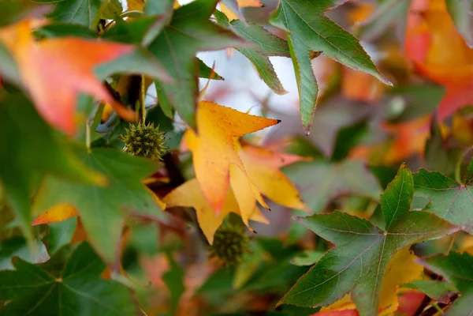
Query: Edge to edge, how wide is the yellow leaf seen at <221, 149> in mm?
Result: around 69 mm
Query: Find which of the green leaf seen at <106, 198> and the yellow leaf seen at <221, 149> lies farther from the camera.
Result: the yellow leaf
Query: Estimate the camera's range to the spiky seed pod seen at <144, 141>. In mm, please.
Result: around 473 mm
Query: Compute the depth of the small green leaf seen at <363, 249> in camera coordinates. In mm, please.
Result: around 456 mm
